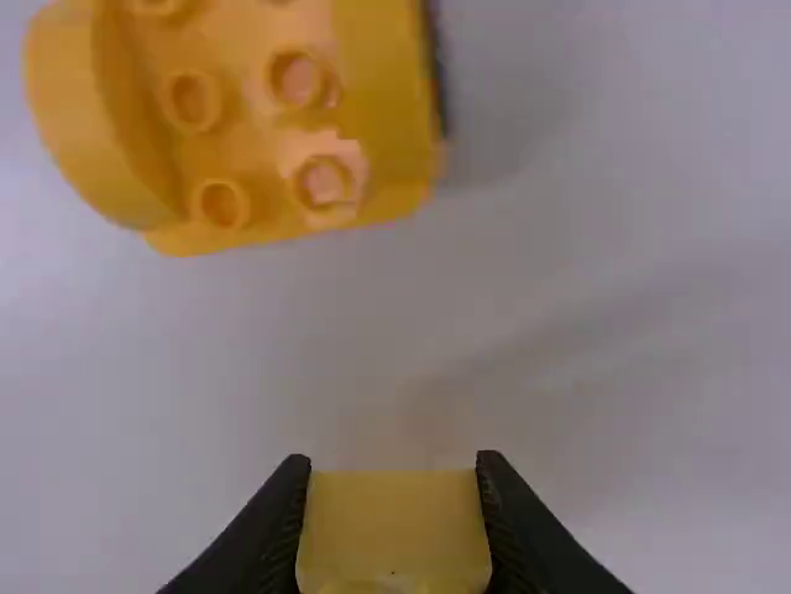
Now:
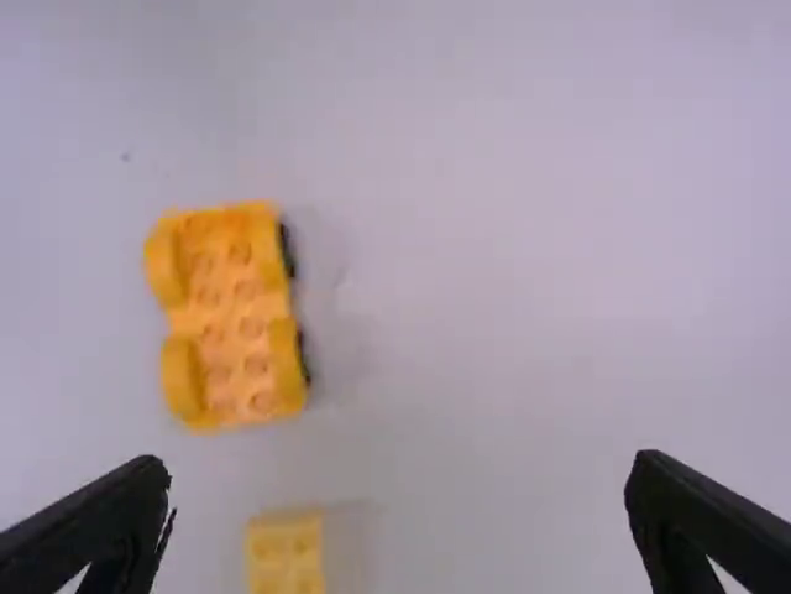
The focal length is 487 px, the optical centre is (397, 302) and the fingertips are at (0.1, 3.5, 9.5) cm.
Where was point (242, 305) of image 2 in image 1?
out of view
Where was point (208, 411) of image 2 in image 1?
[190, 205]
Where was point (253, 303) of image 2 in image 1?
out of view
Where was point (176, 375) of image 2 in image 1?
[75, 116]
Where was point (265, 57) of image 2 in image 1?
out of view
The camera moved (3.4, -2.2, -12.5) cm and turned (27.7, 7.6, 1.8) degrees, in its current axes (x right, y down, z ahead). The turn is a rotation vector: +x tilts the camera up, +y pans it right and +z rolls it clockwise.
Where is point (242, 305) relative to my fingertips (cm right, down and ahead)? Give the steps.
In image 1: out of view, so can't triangulate
Depth ≈ 20.0 cm
Right of the camera = (x − centre x) × depth ÷ focal length = (242 − 397) × 20.0 ÷ 487 = -6.4 cm
Down from the camera = (y − centre y) × depth ÷ focal length = (305 − 302) × 20.0 ÷ 487 = 0.1 cm
From the fingertips = (right, down, depth) − fingertips = (-6.4, 0.1, 20.0) − (0.1, 3.5, 9.5) = (-6.5, -3.4, 10.5) cm
Would closing now pinch that exact spot? no
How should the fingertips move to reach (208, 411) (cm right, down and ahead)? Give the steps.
In image 1: (190, 205)
Lens distortion: small
Corrected for the turn = (190, 205) rotated by (-27.7, -7.6, -1.8) degrees = (102, 456)
Parallax in x = 102 − 208 = -106 px
Pixels from centre = 102 − 397 = -295 px
Depth = (focal length × move right − pixels from centre × move ahead) ÷ parallax = (487 × 3.4 − (-295) × (-12.5)) ÷ (-106) = (1655.8 − 3687.5) ÷ (-106) = -2031.7 ÷ (-106) = 19.2 cm
Right of the camera = (x − centre x) × depth ÷ focal length = (208 − 397) × 19.2 ÷ 487 = -7.5 cm
Down from the camera = (y − centre y) × depth ÷ focal length = (411 − 302) × 19.2 ÷ 487 = 4.3 cm
From the fingertips = (right, down, depth) − fingertips = (-7.5, 4.3, 19.2) − (0.1, 3.5, 9.5) = (-7.6, 0.8, 9.7) cm
Would closing now pinch that exact spot? no
